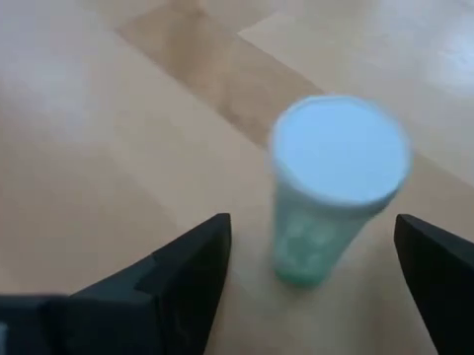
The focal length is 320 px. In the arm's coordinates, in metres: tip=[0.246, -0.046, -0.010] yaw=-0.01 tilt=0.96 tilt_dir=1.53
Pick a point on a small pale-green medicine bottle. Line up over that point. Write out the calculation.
Small pale-green medicine bottle: pixel (334, 187)
Going straight down, the gripper lands at: (316, 230)
Error right in the picture ≈ -0.005 m (measured parallel to the ground, though from here the point appears right of the landing spot)
Error up in the picture ≈ -0.016 m (measured parallel to the ground, though from here the point appears above the landing spot)
Picture right, in the arm's axes = (cos(yaw), sin(yaw)) = (cos(-0.01), sin(-0.01)) = (1.000, -0.010)
Picture up, in the arm's axes = (-sin(yaw), cos(yaw)) = (0.010, 1.000)
Move = error right * picture right + error up * picture up = -0.005 * (1.000, -0.010) + (-0.016) * (0.010, 1.000) = (-0.005, -0.016) m
New position = tip + move = (0.246, -0.046) + (-0.005, -0.016) = (0.241, -0.062) m
Distance to move = sqrt((-0.005)^2 + (-0.016)^2) = 0.017 m
Lined up before moving (within 0.02 m)? 0.017 < 0.02, so yes
